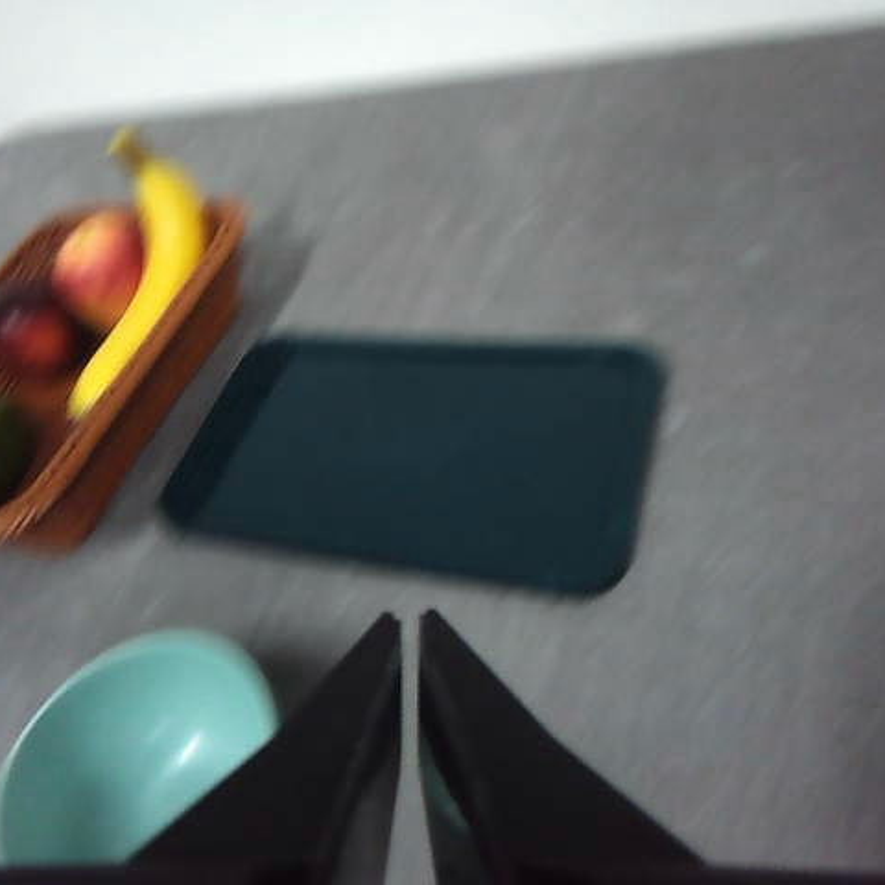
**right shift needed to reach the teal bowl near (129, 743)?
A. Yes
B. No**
B.

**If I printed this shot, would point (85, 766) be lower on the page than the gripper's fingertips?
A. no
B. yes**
B.

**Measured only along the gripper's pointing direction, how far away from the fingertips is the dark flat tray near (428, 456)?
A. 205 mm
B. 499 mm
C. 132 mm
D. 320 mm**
D.

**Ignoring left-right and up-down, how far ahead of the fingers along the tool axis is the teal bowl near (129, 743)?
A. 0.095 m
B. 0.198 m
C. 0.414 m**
B.

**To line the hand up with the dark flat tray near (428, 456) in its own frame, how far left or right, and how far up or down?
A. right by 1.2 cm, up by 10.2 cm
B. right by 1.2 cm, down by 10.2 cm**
B.

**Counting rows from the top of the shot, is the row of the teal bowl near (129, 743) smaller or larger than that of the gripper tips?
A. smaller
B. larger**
B.

